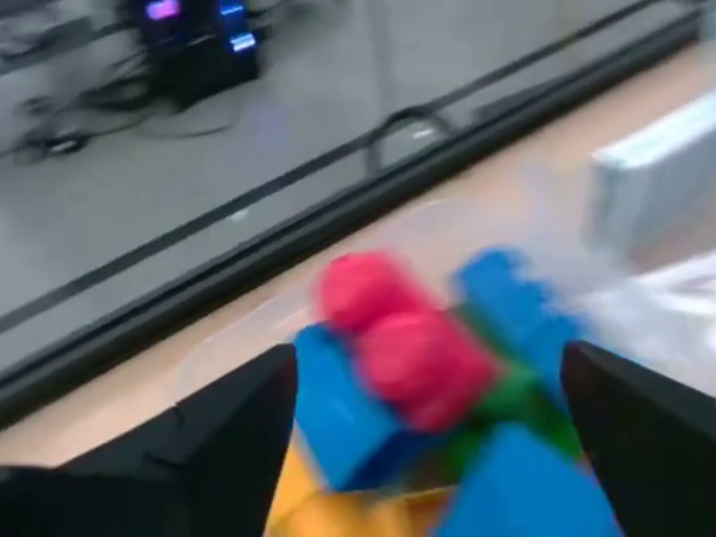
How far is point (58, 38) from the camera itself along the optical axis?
7.617 feet

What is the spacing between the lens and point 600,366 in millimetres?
87

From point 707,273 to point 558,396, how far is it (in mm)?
127

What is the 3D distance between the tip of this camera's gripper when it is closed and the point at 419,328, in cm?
3.6

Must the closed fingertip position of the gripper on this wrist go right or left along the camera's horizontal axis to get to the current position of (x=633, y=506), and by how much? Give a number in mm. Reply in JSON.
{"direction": "right", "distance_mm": 31}

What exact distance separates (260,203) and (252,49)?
0.939 metres

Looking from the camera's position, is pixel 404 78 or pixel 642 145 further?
pixel 404 78

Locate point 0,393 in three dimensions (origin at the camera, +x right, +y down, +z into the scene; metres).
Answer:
(-0.180, 0.063, 0.250)

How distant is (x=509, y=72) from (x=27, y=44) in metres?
2.153

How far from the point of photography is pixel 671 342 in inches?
7.96

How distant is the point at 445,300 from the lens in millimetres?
260

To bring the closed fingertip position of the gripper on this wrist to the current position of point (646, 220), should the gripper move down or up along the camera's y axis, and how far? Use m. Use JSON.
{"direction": "up", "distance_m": 0.045}

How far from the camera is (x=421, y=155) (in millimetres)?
317

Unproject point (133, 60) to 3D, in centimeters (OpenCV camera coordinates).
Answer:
(-110.4, -102.6, 243.6)

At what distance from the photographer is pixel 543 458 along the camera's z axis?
133 millimetres

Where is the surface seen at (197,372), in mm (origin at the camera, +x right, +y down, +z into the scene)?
(-84, 55, 258)

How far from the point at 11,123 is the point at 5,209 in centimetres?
70.7

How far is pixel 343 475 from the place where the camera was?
0.145 m

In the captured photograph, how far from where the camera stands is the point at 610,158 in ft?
0.715

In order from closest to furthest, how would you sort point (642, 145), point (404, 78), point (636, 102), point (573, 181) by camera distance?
1. point (642, 145)
2. point (573, 181)
3. point (636, 102)
4. point (404, 78)

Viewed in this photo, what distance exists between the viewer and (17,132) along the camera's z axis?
7.520 ft

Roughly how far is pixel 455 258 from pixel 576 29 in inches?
91.03

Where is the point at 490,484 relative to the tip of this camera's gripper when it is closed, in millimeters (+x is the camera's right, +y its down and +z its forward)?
(21, 39, 22)

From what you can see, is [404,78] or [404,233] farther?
[404,78]

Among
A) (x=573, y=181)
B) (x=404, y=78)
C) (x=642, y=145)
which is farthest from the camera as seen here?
(x=404, y=78)

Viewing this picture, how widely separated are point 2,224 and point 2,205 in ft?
0.444
